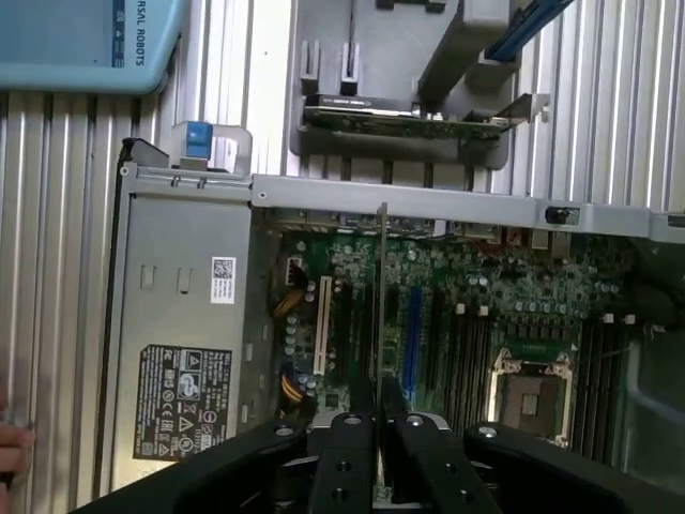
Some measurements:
**Question:** Guess how far the spot at pixel [229, 218] is from the lens. Round it.
**Answer:** It's roughly 23 cm from the lens.

**Question:** Using depth, how far is the spot at pixel [554, 252] from the spot at pixel [392, 342]? Round it.
**Answer:** roughly 16 cm

**Question:** Let me check the distance from the spot at pixel [584, 319] to the spot at pixel [493, 361]. Round it.
**Answer:** ~9 cm

